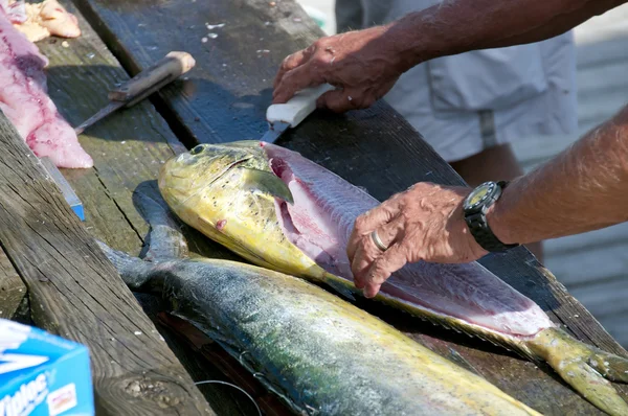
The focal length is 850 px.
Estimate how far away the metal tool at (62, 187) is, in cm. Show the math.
Edges: (43, 156), (84, 220)
Real size across the view ~ 24.3 cm
Size in the image = sqrt((84 - 43)**2 + (220 - 156)**2) = 76 px
Depth = focal length * real size / size in the image = 850 * 24.3 / 76 = 271.8 cm
